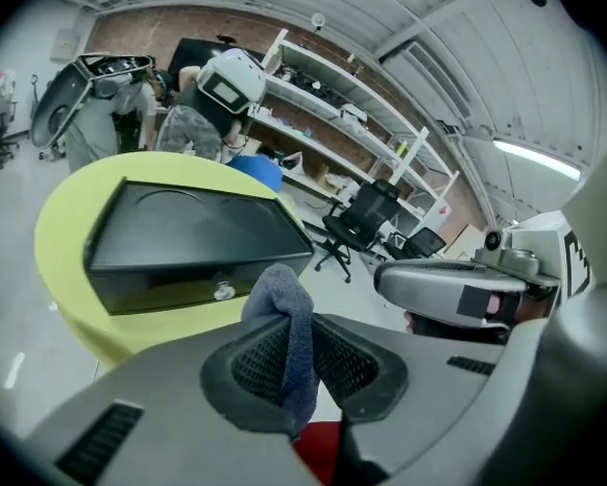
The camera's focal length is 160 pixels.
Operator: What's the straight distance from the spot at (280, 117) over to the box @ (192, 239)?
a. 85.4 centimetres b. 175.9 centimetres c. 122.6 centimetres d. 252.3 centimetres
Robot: d
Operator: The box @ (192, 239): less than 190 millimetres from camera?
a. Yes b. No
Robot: a
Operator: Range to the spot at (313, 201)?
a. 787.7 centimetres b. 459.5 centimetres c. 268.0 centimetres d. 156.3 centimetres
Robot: c
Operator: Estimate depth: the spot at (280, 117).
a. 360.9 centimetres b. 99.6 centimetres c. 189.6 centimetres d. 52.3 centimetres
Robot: c
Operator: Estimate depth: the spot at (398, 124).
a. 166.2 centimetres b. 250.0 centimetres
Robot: a
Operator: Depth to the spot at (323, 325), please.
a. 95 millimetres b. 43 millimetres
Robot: a
